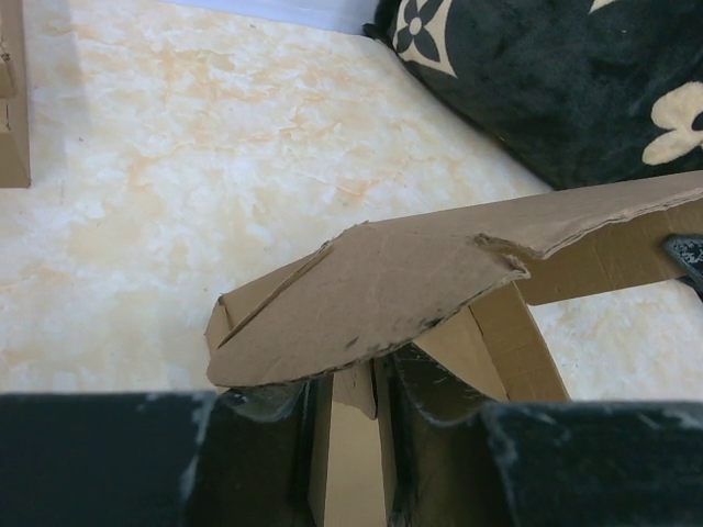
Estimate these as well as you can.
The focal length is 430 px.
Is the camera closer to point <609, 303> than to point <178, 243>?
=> No
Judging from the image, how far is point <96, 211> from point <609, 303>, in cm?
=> 57.1 cm
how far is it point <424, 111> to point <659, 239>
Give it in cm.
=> 35.4 cm
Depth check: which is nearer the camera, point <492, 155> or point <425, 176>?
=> Point <425, 176>
